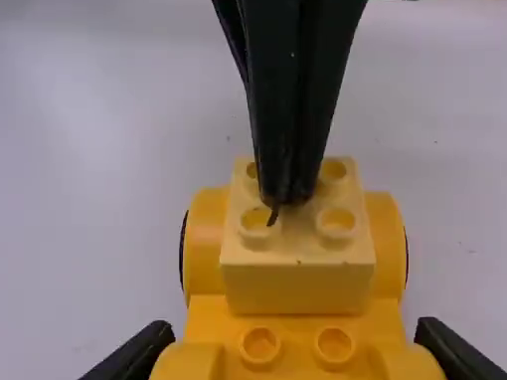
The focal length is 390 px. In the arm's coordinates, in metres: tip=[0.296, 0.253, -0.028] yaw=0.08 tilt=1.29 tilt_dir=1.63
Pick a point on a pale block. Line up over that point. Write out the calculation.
Pale block: at (296, 286)
Spot straight below the gripper: (298, 341)
Offset right in the picture: about -0.001 m
Offset up in the picture: about 0.003 m
Picture right, in the arm's axes = (cos(yaw), sin(yaw)) = (cos(0.08), sin(0.08)) = (0.997, 0.080)
Picture up, in the arm's axes = (-sin(yaw), cos(yaw)) = (-0.080, 0.997)
Move = offset right * picture right + offset up * picture up = -0.001 * (0.997, 0.080) + 0.003 * (-0.080, 0.997) = (-0.001, 0.003) m
New position = tip + move = (0.296, 0.253) + (-0.001, 0.003) = (0.295, 0.256) m
Length of the move = sqrt((-0.001)^2 + 0.003^2) = 0.003 m
Lined up before the move (within 0.02 m)? 0.003 < 0.02, so yes
